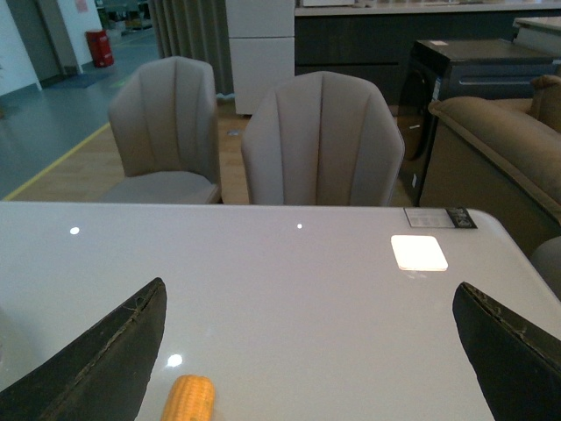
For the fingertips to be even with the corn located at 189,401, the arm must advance 14.6 centimeters.
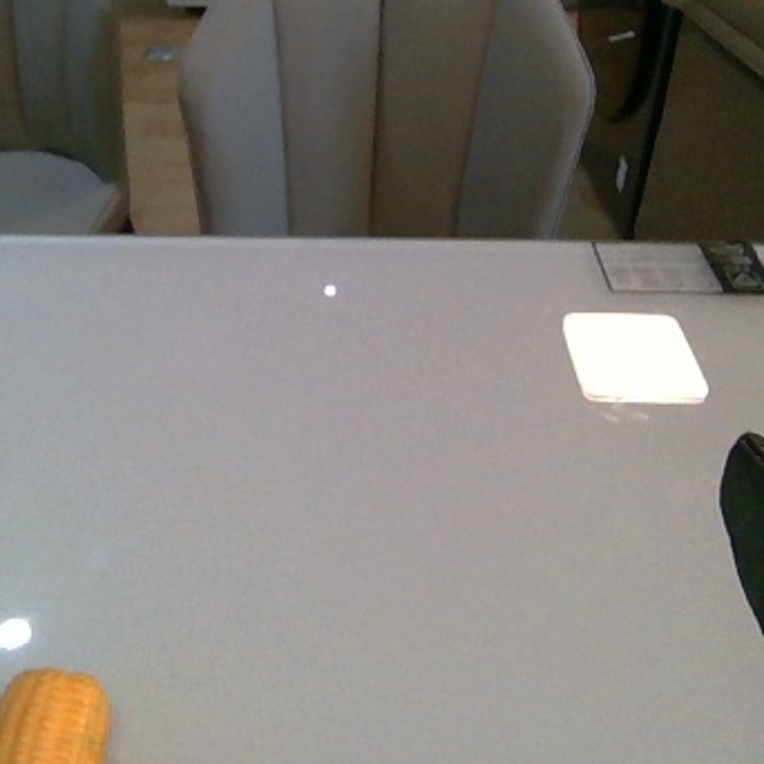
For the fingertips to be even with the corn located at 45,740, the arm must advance 14.3 centimeters.
